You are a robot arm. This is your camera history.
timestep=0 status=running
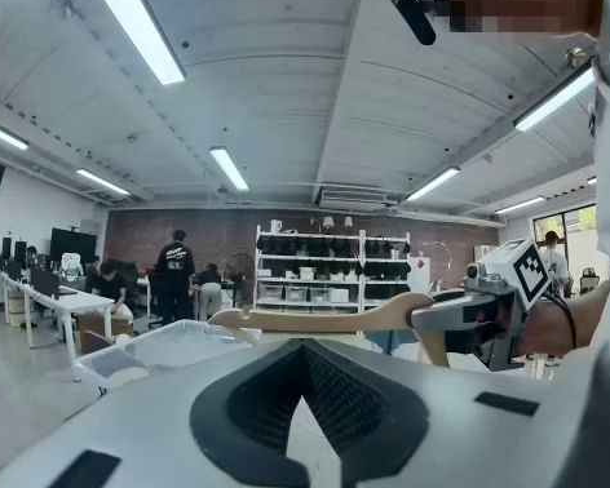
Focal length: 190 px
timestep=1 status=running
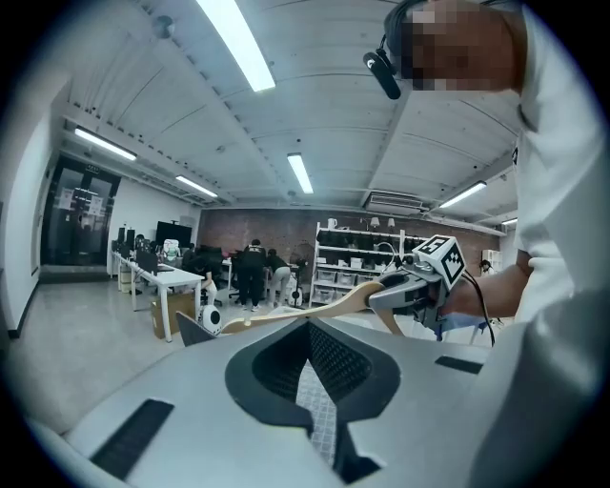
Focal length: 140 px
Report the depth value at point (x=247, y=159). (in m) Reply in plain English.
Close to 2.42 meters.
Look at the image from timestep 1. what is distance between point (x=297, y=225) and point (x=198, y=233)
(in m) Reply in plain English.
The distance is about 3.88 meters.
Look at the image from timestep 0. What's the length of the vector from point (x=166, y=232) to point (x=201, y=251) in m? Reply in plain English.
About 1.07 meters.
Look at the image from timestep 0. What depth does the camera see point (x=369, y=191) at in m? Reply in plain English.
3.55 meters or so.
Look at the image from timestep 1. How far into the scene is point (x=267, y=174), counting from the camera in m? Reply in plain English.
That's 2.63 meters.
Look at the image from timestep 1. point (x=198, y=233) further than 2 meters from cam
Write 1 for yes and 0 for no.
1
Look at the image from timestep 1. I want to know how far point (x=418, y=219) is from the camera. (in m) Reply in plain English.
3.30 meters from the camera.
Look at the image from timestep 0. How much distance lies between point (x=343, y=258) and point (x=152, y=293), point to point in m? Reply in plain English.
roughly 3.49 meters
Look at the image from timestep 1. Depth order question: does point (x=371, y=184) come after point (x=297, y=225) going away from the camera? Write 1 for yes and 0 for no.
0
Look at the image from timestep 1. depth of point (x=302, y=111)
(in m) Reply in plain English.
Its depth is about 1.36 meters.
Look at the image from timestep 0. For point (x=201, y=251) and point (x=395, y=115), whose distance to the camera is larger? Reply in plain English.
Point (x=201, y=251) sits farther back.
